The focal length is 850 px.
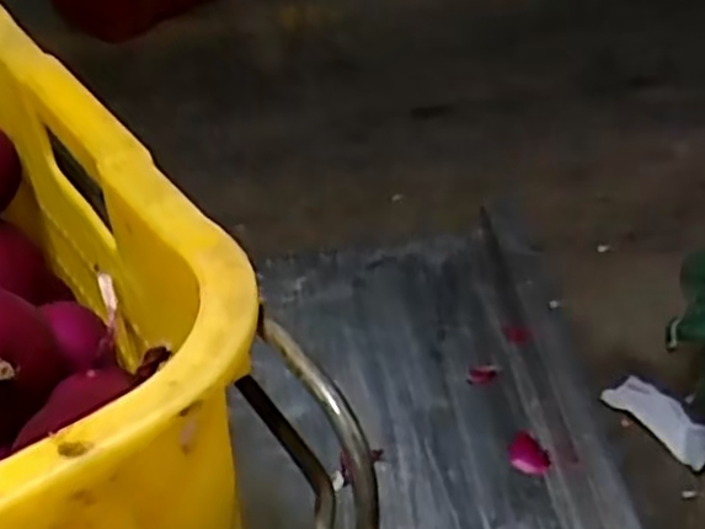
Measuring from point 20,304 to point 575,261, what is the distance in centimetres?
180.6

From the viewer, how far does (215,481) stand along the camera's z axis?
36.9 cm

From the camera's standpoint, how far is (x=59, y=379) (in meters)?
0.461

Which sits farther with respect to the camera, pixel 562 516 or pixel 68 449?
pixel 562 516

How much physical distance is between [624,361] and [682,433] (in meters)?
0.198

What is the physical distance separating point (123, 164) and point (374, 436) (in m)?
0.312

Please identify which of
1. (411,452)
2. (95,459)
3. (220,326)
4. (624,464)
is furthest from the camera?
(624,464)

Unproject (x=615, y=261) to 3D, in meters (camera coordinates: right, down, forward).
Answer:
(0.658, -0.008, 2.115)

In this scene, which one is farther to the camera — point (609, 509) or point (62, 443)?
point (609, 509)

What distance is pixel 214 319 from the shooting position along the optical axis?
30.7 cm

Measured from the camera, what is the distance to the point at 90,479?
0.267 metres

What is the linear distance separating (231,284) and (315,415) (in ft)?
1.176

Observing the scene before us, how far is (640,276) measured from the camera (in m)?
2.149

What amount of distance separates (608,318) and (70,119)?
59.50 inches

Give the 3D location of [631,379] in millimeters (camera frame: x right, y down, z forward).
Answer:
(540, 222, 1639)

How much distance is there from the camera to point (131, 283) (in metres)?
0.464

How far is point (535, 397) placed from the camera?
0.641 meters

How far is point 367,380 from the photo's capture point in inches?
26.30

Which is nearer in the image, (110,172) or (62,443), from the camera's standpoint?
(62,443)

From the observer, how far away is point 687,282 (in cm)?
143.9

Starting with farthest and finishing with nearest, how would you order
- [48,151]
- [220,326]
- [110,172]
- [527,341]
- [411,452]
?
[527,341], [411,452], [48,151], [110,172], [220,326]

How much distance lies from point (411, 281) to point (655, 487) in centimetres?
98.8

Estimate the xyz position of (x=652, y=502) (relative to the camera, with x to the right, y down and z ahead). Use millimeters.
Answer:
(535, 424, 1515)
